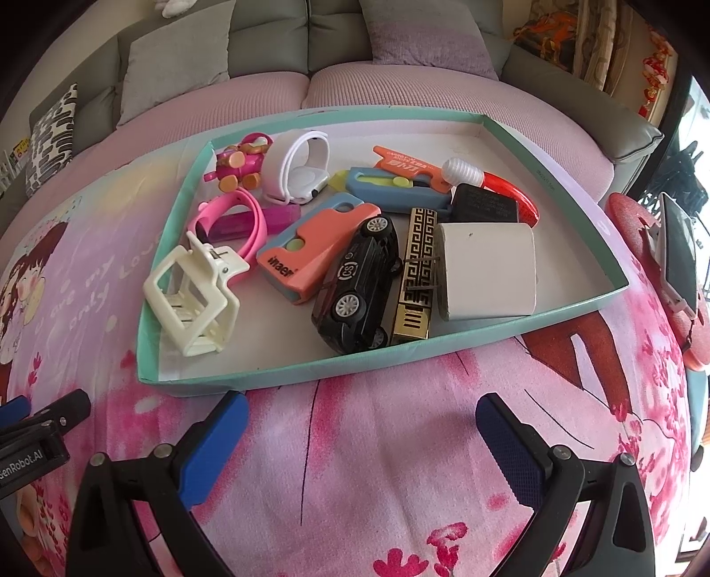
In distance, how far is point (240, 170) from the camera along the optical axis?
146mm

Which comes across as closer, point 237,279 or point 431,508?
point 431,508

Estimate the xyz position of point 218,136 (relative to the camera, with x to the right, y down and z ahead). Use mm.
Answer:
(-181, -227, 260)

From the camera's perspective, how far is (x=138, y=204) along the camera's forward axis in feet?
0.653

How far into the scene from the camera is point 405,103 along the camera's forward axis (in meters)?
0.350

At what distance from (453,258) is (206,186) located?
0.213 m

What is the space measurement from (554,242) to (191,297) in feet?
0.809

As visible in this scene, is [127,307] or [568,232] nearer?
[127,307]

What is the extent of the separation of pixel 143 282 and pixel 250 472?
0.152 meters

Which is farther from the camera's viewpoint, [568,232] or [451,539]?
[568,232]

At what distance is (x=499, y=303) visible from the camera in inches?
3.98

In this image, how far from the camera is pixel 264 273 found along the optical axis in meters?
0.134

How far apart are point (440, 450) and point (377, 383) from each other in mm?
43

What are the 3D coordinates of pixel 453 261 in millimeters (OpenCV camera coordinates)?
(36, -20, 100)

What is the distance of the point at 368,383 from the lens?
12.2cm

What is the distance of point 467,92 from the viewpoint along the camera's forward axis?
37.4cm

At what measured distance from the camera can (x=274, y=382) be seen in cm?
11.0
